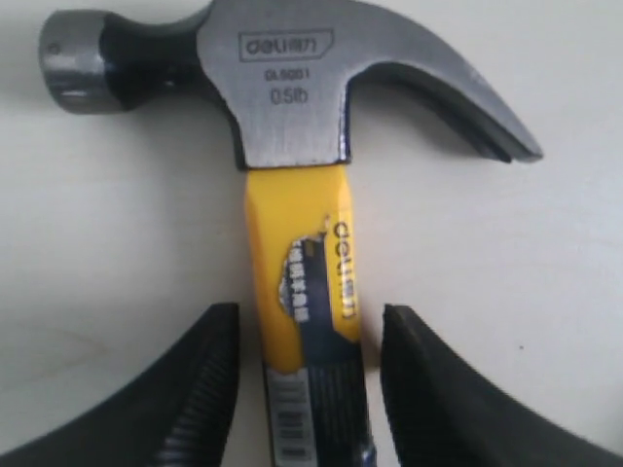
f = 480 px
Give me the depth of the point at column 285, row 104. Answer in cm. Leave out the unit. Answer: 10.2
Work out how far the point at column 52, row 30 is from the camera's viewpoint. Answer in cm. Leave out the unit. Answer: 10.1
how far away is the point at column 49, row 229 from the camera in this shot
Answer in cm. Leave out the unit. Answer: 12.7
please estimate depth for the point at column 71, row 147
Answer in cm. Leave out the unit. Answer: 12.7
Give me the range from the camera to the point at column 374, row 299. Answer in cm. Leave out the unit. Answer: 13.2
